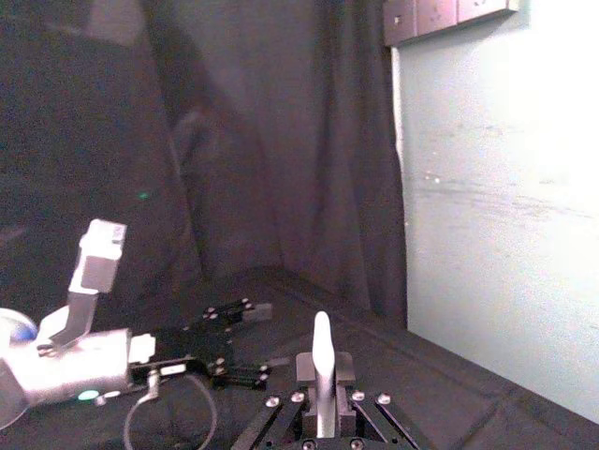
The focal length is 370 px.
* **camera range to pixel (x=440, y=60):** 29.2 inches
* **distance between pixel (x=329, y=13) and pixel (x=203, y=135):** 14.8 inches
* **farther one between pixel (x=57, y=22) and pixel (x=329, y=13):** Pixel (x=329, y=13)
